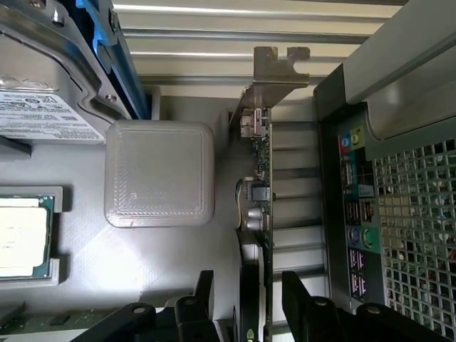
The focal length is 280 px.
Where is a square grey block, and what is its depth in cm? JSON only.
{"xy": [161, 175], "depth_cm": 7.1}
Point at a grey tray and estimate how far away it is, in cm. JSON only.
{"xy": [107, 278], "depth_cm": 19.6}
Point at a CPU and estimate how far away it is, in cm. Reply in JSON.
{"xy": [21, 234], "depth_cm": 17.8}
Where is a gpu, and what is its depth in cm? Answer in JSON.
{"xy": [266, 185], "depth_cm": 13.8}
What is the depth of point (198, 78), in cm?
22.9
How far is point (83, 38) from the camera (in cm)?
8.1
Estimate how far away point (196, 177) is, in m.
0.072
